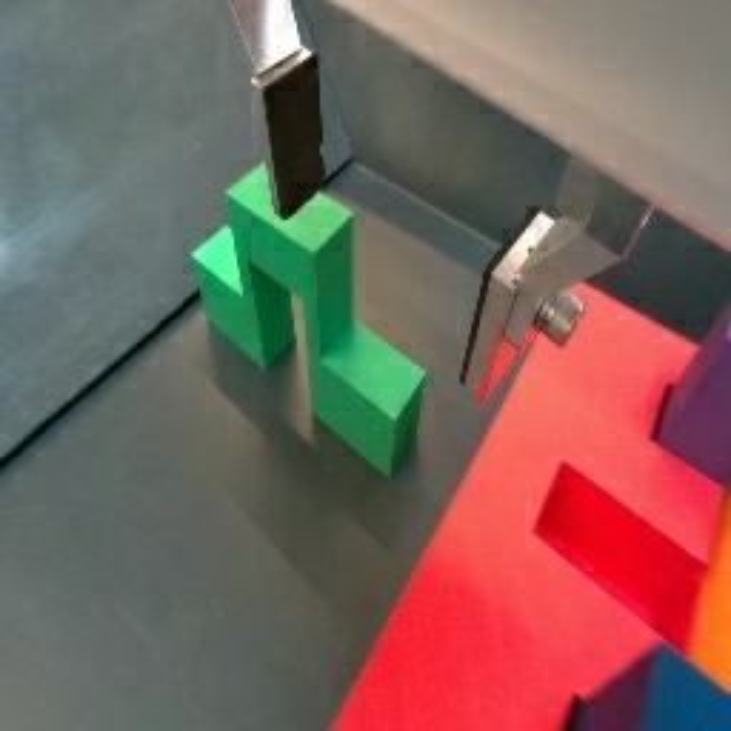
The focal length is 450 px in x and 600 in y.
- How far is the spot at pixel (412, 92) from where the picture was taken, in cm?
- 36.5 cm
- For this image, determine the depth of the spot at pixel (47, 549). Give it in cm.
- 23.5 cm
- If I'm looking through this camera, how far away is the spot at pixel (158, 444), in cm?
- 26.8 cm
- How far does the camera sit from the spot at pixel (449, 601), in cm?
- 17.3 cm
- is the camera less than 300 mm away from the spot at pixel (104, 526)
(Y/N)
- Y
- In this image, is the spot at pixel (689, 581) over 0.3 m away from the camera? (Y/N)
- N
